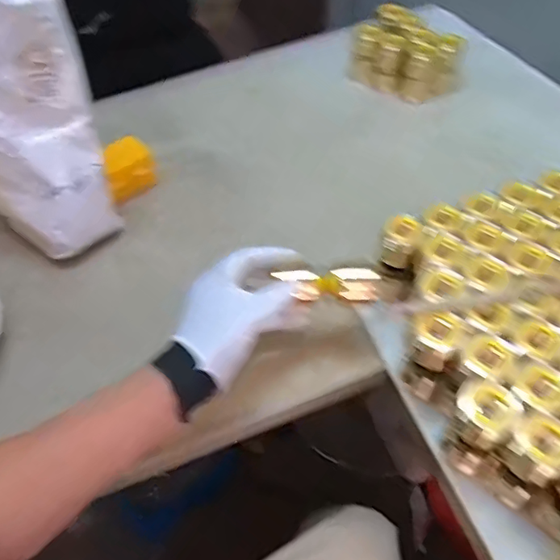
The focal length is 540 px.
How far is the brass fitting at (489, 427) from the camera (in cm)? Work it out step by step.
Opposite edges: (503, 387), (454, 467)
Real size ≈ 7.6 cm
Size in the image = √((503 - 454)² + (467 - 387)²) = 94 px
Depth = focal length × real size / size in the image = 540 × 7.6 / 94 = 43.7 cm
